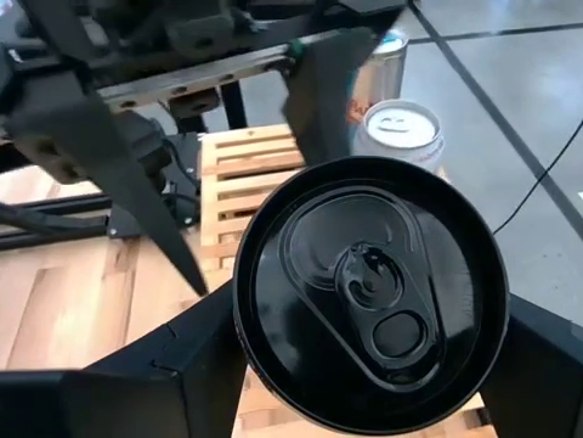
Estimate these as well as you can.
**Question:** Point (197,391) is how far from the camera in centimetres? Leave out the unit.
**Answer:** 6.8

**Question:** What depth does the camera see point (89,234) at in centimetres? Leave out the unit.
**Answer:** 59.8

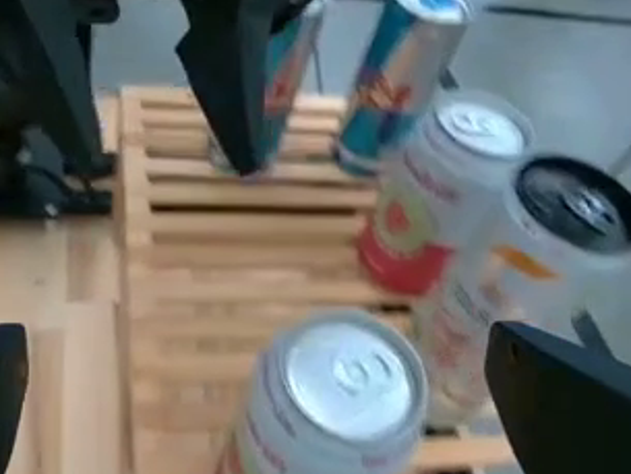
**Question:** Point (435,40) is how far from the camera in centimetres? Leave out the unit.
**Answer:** 42.5

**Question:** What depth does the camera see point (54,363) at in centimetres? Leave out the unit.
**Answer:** 51.9

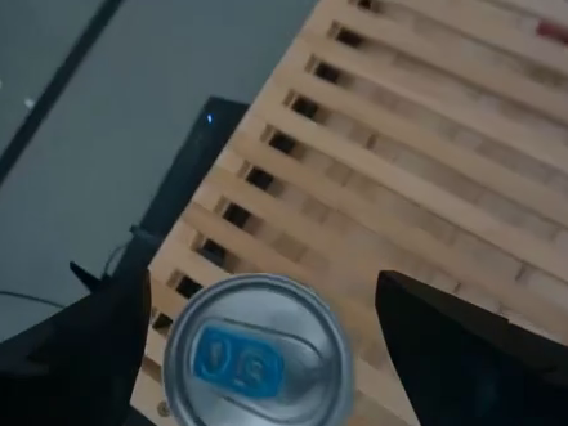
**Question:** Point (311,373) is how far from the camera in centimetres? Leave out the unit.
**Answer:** 11.1

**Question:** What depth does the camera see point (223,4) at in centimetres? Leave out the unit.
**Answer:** 143.9

